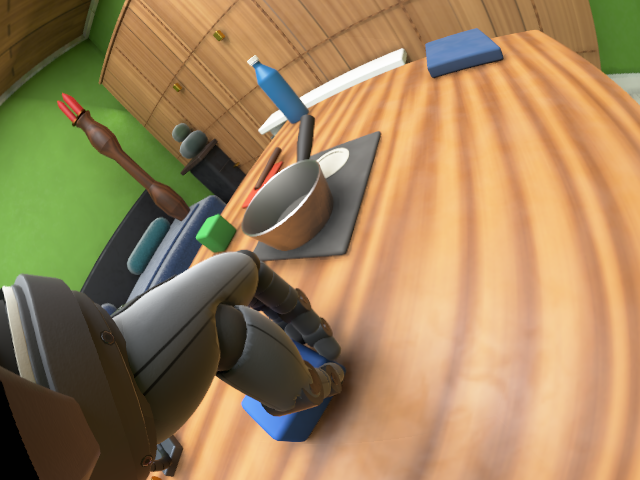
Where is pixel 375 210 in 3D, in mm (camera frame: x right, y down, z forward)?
(59, -31, 270)

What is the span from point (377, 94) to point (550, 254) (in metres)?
0.48

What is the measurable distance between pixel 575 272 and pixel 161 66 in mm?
2047

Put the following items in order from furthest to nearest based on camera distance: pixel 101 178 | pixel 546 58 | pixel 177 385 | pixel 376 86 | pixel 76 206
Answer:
pixel 101 178 > pixel 76 206 > pixel 376 86 > pixel 546 58 > pixel 177 385

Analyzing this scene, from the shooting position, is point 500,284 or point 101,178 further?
point 101,178

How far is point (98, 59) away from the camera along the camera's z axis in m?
1.58

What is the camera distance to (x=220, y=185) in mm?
1891

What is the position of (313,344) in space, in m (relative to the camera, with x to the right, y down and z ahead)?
(-0.004, 0.069, 0.163)

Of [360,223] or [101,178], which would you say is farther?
[101,178]

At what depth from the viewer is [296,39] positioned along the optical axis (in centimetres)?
98.2

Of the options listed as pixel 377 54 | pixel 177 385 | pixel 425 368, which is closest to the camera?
pixel 177 385

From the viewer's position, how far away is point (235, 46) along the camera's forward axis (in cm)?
106.9

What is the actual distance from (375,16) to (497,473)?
1.30 metres

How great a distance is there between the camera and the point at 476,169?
217 millimetres

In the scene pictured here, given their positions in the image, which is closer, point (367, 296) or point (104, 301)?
point (367, 296)

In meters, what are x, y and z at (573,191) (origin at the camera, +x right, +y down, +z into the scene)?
(0.206, -0.040, 0.137)

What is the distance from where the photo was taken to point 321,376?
0.390ft

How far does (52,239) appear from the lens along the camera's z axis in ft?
4.56

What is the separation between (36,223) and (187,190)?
1662 mm

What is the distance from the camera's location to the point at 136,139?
2.07 metres

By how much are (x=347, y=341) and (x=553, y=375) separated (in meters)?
0.15

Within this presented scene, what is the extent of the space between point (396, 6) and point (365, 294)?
1.16 m

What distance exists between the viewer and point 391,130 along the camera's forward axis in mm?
355
